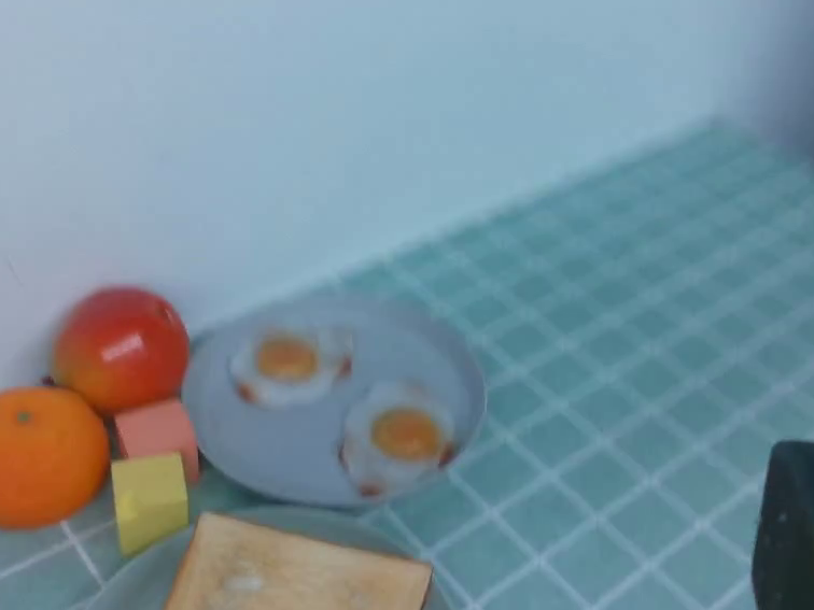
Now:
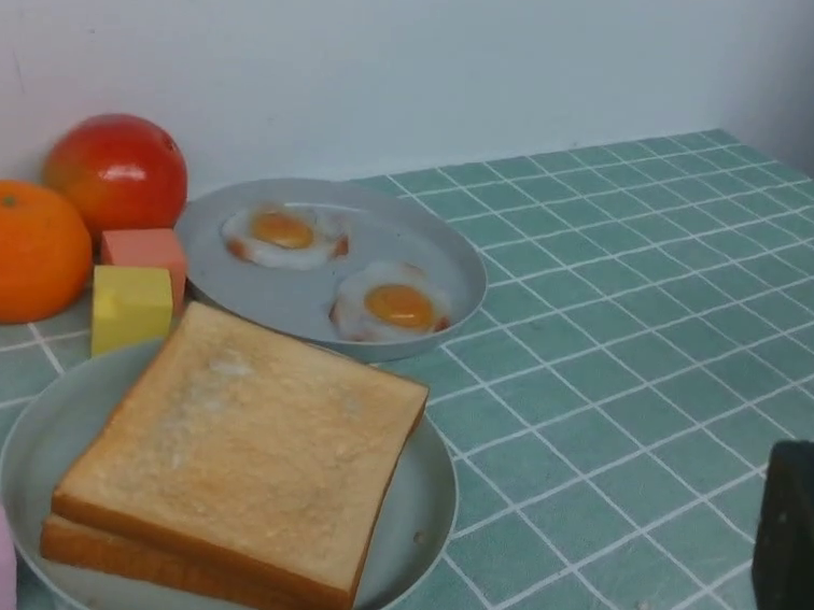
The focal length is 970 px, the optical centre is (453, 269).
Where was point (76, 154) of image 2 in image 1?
[80, 341]
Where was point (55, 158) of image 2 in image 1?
[60, 346]
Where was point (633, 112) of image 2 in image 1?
[624, 136]
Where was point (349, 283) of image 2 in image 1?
[354, 415]
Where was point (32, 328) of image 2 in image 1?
[64, 526]
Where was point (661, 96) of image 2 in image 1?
[651, 114]
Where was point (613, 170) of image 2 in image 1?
[608, 205]
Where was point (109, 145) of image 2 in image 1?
[108, 326]
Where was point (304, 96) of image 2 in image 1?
[290, 215]
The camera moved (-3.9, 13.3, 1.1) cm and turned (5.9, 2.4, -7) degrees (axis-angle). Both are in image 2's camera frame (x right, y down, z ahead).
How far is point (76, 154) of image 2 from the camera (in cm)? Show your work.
Match in image 1: (80, 341)
Lens distortion: small
With the camera's turn undone = (80, 341) rotated by (-5.9, -2.4, 7) degrees = (16, 394)
Disparity in y = 394 − 154 = 240 px
Pixels from centre = 394 − 269 = 125 px
Depth = (focal length × move down − pixels from centre × move ahead) / disparity = (970 × 13.3 − 125 × 1.1) / 240 = (12901 − 137.5) / 240 = 12763.5 / 240 = 53.2 cm
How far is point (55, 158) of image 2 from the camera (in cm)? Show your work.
Match in image 1: (60, 346)
Lens distortion: small
With the camera's turn undone = (60, 346) rotated by (-5.9, -2.4, 7) degrees = (-6, 397)
Disparity in y = 397 − 158 = 239 px
Pixels from centre = 397 − 269 = 128 px
Depth = (focal length × move down − pixels from centre × move ahead) / disparity = (970 × 13.3 − 128 × 1.1) / 239 = (12901 − 140.8) / 239 = 12760.2 / 239 = 53.4 cm
